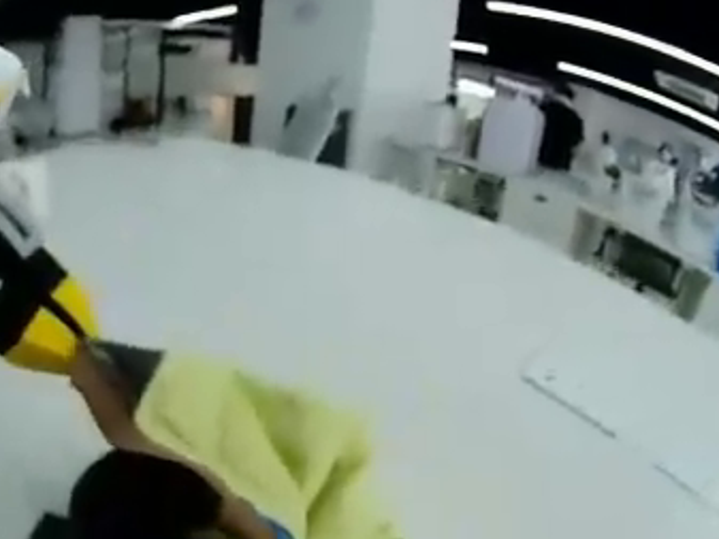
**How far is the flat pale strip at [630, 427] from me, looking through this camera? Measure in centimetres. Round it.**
41

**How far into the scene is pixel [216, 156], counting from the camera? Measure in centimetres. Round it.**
137

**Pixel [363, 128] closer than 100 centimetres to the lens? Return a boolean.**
false

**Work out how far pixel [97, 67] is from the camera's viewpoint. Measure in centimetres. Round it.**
548

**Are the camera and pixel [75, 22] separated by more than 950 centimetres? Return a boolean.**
false

